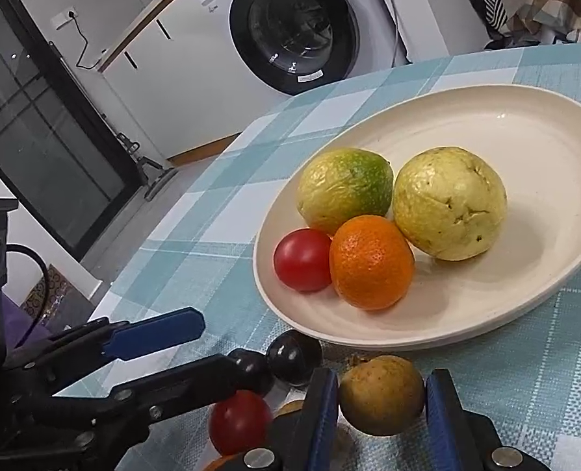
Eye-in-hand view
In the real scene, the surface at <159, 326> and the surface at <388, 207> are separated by 0.14 m, point to point.
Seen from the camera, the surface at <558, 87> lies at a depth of 0.23 m.
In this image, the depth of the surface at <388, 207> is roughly 0.20 m.
